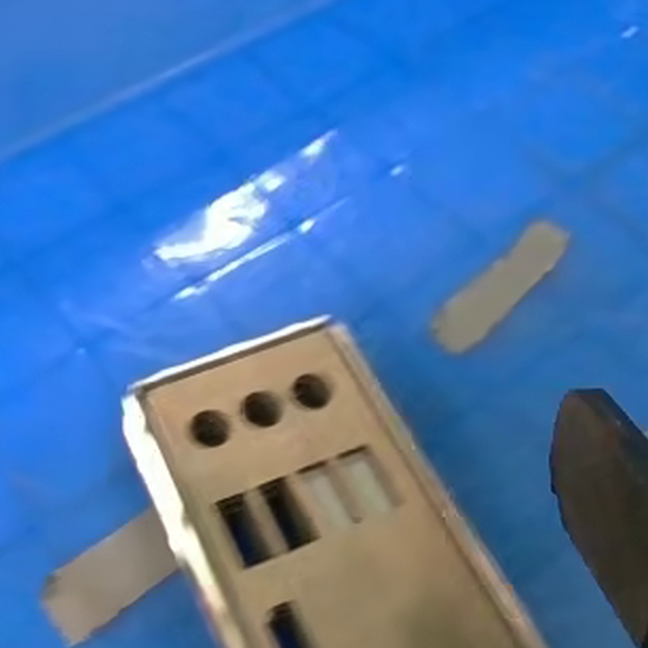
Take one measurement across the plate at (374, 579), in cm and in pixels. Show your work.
Physical size ≈ 4.6 cm
Edge pixels: (222, 646), (472, 533)
Apparent size = √((472 - 222)² + (646 - 533)²) = 274 px
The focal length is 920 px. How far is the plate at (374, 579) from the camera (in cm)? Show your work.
Depth = focal length × physical size / apparent size = 920 × 4.6 / 274 = 15.4 cm
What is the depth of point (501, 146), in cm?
22.6
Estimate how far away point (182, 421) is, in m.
0.17
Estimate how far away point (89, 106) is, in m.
0.23
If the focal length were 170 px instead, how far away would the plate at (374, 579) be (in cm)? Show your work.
Depth = focal length × physical size / apparent size = 170 × 4.6 / 274 = 2.9 cm
